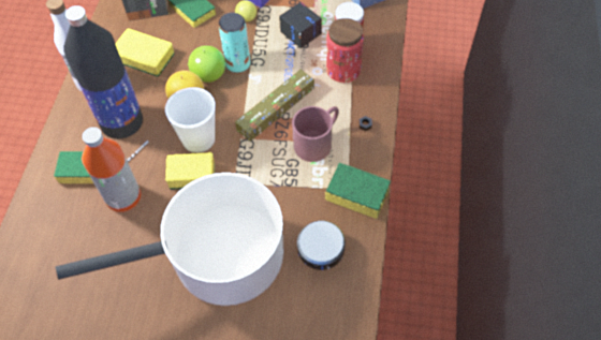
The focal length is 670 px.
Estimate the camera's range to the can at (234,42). Depth: 1.34 m.
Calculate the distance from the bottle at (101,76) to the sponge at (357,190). The distance is about 0.50 m.
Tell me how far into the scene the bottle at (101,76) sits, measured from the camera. 1.18 m or so.
